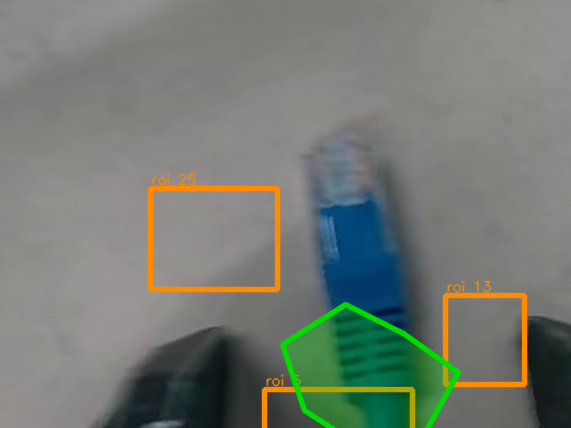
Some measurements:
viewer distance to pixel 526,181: 12 centimetres
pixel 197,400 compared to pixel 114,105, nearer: Pixel 197,400
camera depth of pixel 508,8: 13 centimetres
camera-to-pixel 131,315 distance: 11 centimetres
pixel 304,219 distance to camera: 12 centimetres
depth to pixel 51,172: 12 centimetres
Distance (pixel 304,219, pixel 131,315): 3 centimetres
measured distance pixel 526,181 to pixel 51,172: 8 centimetres
